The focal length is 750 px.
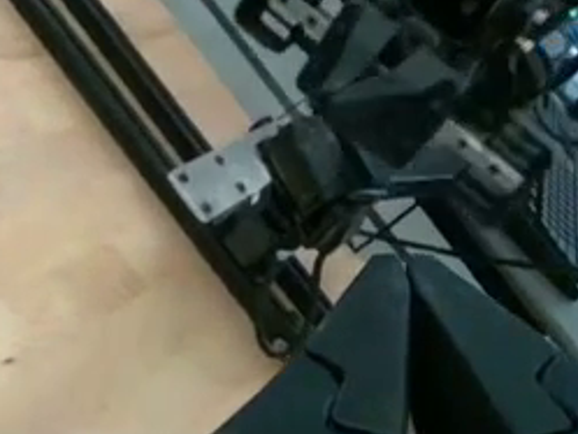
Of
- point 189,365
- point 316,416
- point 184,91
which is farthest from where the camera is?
point 184,91

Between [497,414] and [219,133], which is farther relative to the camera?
[219,133]

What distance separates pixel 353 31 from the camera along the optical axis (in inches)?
14.25

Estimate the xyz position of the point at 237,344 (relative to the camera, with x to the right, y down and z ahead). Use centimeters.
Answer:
(-3.9, 9.9, 60.3)

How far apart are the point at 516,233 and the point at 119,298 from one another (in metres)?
0.53

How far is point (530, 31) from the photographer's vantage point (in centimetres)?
40.8

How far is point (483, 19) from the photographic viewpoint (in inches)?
14.68

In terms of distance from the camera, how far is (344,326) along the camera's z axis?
8.2 cm

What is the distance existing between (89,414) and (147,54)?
0.36 m

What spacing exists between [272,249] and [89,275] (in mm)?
151

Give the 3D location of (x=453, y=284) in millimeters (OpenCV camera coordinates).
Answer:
(21, 8, 94)

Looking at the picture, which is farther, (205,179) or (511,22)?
(205,179)

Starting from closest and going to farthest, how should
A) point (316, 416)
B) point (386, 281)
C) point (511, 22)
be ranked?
point (316, 416) → point (386, 281) → point (511, 22)

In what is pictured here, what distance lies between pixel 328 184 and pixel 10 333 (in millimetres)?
231

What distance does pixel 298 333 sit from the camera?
625 millimetres

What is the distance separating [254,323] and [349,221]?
12.4cm

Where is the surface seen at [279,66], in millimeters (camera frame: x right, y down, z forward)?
(-33, -564, 2774)

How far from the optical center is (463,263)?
0.92 m

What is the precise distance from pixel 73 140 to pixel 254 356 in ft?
0.73

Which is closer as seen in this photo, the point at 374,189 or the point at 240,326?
the point at 374,189

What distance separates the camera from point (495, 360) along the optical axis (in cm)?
7.3

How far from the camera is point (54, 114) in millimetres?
601

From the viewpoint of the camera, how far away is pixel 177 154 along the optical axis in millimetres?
660
